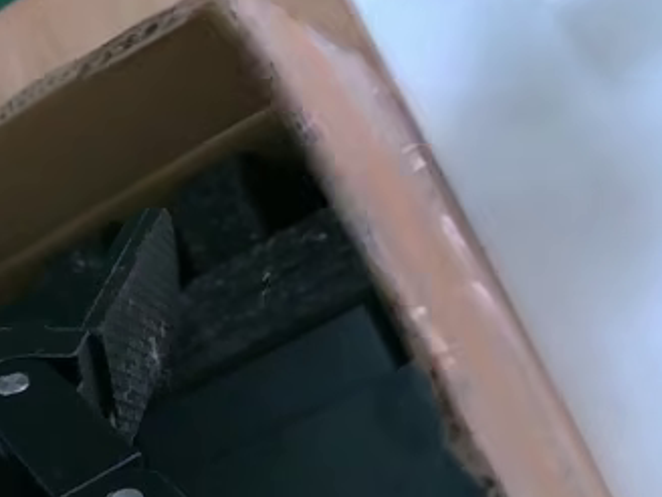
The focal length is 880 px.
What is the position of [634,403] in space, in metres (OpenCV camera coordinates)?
(0.127, 0.064, 0.364)

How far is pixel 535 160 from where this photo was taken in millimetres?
367

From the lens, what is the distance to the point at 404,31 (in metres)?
0.38

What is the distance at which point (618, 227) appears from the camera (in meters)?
0.36

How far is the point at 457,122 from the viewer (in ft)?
1.22

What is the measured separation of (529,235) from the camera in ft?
1.21

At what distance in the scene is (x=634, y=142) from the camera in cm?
35.9

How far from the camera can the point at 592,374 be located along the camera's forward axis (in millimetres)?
367

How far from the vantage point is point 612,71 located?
1.182ft

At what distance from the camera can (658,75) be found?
35.7 cm
